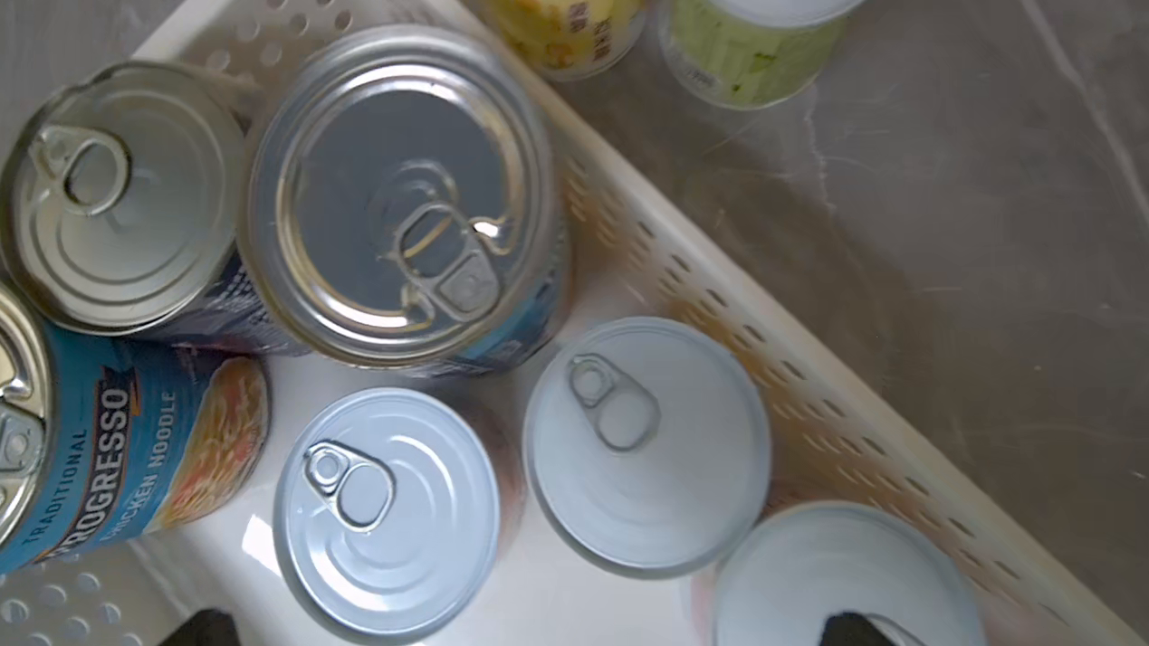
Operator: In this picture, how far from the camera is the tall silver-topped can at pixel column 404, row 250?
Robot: The camera is 15.5 centimeters from the tall silver-topped can at pixel column 404, row 250.
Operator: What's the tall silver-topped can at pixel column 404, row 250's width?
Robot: About 8.2 centimeters across.
